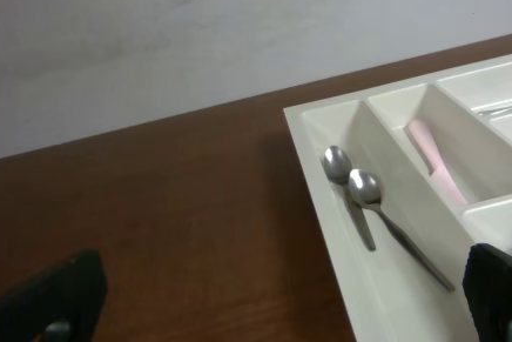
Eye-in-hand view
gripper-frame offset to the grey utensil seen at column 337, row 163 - 5 cm to the right, 13 cm down, 27 cm forward
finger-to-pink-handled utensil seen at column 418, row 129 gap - 38 cm
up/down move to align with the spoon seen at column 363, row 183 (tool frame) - 13 cm down
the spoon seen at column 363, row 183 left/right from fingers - 7 cm to the right
